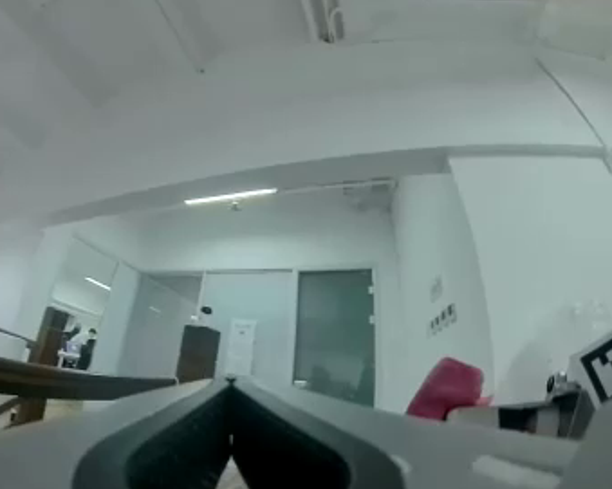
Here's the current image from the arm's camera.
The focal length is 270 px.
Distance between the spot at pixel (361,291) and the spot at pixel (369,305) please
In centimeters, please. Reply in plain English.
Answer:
Going straight from the spot at pixel (361,291) to the spot at pixel (369,305) covers 18 cm.
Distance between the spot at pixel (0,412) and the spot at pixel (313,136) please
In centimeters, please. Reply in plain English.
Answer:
Going straight from the spot at pixel (0,412) to the spot at pixel (313,136) covers 255 cm.
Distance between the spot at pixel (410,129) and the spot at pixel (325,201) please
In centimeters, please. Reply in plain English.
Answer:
Going straight from the spot at pixel (410,129) to the spot at pixel (325,201) covers 219 cm.
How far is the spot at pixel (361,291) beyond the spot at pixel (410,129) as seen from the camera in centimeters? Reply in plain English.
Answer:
Along the optical axis, the spot at pixel (361,291) is offset behind the spot at pixel (410,129) by 166 cm.
